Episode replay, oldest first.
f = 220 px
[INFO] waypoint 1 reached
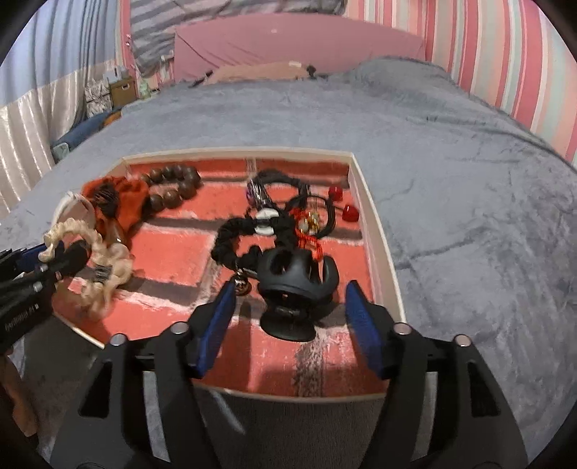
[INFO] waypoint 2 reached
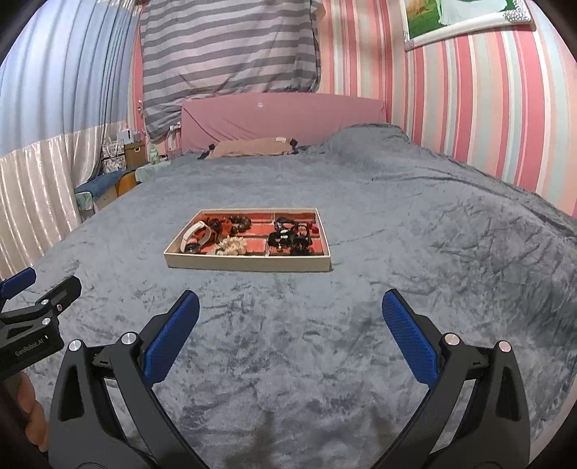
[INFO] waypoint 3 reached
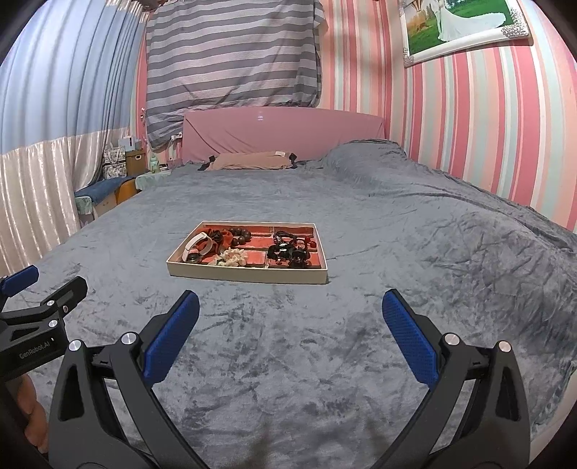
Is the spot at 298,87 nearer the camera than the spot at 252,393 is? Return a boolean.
false
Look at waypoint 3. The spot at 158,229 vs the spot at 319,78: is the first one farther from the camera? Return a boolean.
false
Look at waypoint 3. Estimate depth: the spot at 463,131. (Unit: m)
approximately 0.959 meters
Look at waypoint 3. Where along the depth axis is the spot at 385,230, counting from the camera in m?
approximately 0.640 meters
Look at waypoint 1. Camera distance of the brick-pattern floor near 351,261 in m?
approximately 0.169 meters
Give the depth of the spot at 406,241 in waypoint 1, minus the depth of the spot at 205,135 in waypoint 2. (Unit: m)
-1.679 meters
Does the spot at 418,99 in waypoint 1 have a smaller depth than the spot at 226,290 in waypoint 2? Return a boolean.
false
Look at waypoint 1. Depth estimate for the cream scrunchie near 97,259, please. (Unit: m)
approximately 0.134 meters
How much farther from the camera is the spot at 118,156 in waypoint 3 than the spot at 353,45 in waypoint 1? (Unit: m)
0.475 meters
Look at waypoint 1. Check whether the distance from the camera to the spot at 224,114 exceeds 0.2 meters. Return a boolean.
true
